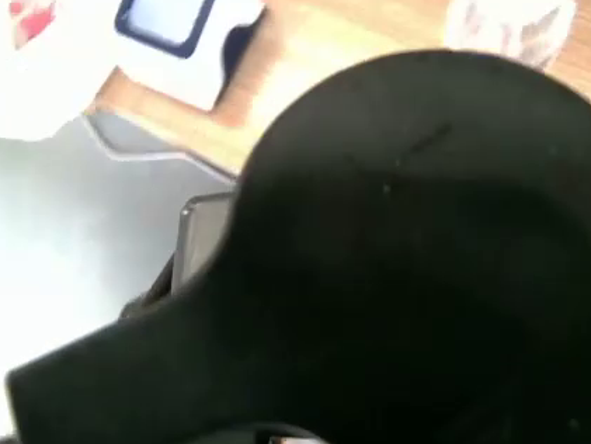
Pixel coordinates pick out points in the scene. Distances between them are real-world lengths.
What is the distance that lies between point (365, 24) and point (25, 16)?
349mm

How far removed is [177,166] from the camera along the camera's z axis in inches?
45.67

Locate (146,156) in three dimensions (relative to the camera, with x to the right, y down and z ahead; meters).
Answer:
(-0.378, -0.166, 1.185)

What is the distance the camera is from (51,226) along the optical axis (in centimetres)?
122.4

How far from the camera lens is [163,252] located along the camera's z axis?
1.13m

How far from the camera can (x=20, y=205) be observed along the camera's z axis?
1.26 m

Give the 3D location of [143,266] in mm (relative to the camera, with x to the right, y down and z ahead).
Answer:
(-371, 108, 1136)

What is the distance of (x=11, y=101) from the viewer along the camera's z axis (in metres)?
0.45

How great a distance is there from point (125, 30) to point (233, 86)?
9.9cm

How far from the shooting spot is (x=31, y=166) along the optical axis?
1.27 metres

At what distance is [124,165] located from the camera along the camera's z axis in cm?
119.8

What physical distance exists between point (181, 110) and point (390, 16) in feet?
0.68

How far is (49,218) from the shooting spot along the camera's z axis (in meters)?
1.23

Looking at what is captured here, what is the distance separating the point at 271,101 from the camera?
1.365 ft

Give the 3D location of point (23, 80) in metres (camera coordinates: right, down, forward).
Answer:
(-0.259, -0.134, 0.447)
